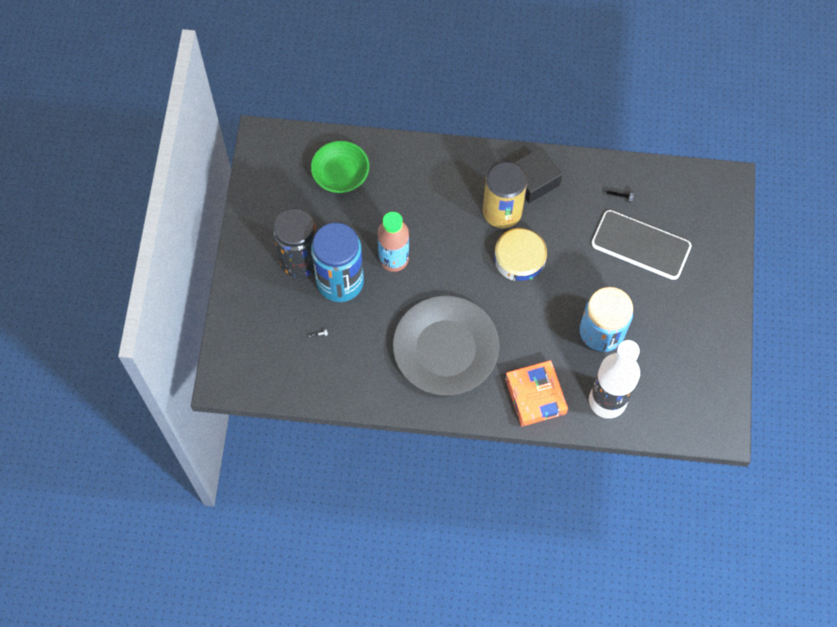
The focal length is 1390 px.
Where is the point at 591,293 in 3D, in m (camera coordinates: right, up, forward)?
(0.285, 0.033, 2.285)

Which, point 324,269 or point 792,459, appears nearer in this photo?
point 324,269

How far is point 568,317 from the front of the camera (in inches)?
89.33

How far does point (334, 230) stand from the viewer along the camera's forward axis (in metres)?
2.155

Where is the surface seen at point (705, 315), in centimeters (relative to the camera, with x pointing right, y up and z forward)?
(47.0, -0.3, 227.1)

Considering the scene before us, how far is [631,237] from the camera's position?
7.591ft

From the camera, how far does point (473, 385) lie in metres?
2.205

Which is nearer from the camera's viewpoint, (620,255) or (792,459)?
(620,255)

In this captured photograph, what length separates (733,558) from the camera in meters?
2.776

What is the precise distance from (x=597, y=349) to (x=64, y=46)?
5.321 feet

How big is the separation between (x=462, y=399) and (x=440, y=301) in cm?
16.7

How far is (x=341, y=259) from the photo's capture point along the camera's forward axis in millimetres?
2137

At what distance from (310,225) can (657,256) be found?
58.1cm

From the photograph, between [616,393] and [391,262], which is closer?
[616,393]

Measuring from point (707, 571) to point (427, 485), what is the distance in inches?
22.98

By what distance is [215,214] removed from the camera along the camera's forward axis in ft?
8.246

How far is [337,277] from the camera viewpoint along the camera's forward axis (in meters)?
2.178
